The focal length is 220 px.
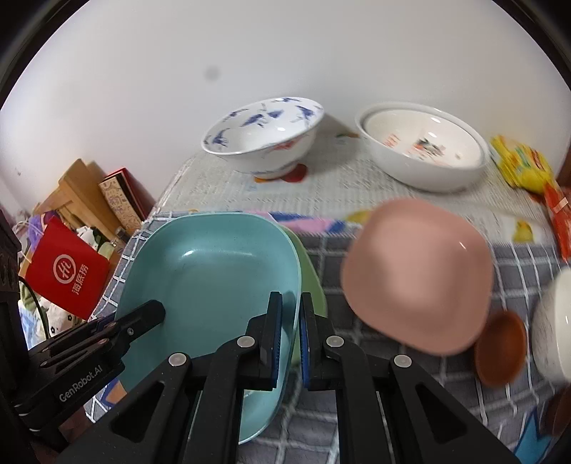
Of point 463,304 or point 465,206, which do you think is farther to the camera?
point 465,206

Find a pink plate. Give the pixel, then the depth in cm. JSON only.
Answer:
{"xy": [418, 286], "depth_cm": 17.9}

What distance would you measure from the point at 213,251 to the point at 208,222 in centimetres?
2.4

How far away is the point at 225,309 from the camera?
0.497 ft

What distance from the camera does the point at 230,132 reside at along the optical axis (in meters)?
0.330

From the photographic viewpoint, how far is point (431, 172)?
194 mm

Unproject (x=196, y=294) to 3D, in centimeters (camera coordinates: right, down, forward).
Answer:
(-7.5, 4.1, 16.2)

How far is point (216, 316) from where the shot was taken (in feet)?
0.494

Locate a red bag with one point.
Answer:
(68, 275)

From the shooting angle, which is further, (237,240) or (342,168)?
(342,168)

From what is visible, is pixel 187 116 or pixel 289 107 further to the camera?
pixel 187 116

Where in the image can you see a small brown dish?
[500,350]

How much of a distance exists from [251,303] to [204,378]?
0.276ft

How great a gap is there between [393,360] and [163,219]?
36.1 cm

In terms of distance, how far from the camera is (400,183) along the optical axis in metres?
0.266

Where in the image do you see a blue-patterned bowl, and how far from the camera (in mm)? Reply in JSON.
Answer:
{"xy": [264, 136], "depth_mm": 354}

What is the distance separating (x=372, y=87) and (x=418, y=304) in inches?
13.30

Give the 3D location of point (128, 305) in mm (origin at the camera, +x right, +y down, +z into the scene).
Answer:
(-130, 50, 137)

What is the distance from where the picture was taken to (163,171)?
508 mm

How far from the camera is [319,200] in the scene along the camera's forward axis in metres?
0.274

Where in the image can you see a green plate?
(311, 282)

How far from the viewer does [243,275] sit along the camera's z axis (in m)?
0.157

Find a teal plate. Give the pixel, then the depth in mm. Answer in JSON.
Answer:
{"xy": [214, 271], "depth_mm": 165}
